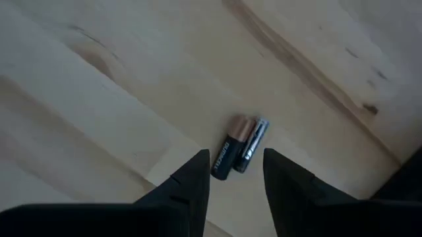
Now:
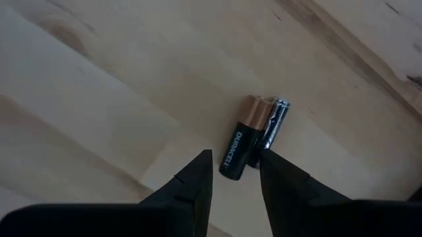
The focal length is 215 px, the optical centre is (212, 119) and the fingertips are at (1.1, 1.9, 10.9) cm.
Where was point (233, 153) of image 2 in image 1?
[222, 159]
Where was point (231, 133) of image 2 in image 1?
[221, 142]
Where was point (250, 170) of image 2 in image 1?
[234, 173]
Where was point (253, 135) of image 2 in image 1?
[237, 146]
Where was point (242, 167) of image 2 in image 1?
[228, 170]
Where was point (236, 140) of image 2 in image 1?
[224, 149]
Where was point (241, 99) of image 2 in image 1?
[229, 117]
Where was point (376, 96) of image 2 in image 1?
[339, 119]
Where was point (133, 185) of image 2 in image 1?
[139, 180]
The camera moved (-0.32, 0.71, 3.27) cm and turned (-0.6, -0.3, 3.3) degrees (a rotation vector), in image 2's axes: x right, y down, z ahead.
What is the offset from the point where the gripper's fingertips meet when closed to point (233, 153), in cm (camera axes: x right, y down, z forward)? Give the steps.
Same point in image 1: (222, 159)
Lens distortion: small
Without the rotation = (222, 159) rotated by (0.6, 0.3, -3.3) degrees = (225, 156)
Shift in x = 225 - 233 = -8 px, too small to triangulate
Estimated depth: about 12.6 cm
Right of the camera = (x - centre x) * depth / focal length = (233 - 212) * 12.6 / 215 = 1.2 cm
Down from the camera = (y - centre y) * depth / focal length = (153 - 119) * 12.6 / 215 = 2.0 cm
From the fingertips = (right, down, depth) - fingertips = (1.2, 2.0, 12.6) - (1.1, 1.9, 10.9) = (0.1, 0.1, 1.7) cm
Would closing now pinch that exact spot? no
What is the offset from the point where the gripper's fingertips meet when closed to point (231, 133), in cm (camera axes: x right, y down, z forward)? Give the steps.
Same point in image 1: (221, 142)
Lens distortion: small
Without the rotation = (221, 142) rotated by (0.6, 0.3, -3.3) degrees = (223, 139)
Shift in x = 223 - 231 = -8 px, too small to triangulate
Estimated depth: about 13.1 cm
Right of the camera = (x - centre x) * depth / focal length = (231 - 212) * 13.1 / 215 = 1.2 cm
Down from the camera = (y - centre y) * depth / focal length = (133 - 119) * 13.1 / 215 = 0.9 cm
From the fingertips = (right, down, depth) - fingertips = (1.2, 0.9, 13.1) - (1.1, 1.9, 10.9) = (0.1, -1.0, 2.2) cm
Would closing now pinch that exact spot? no
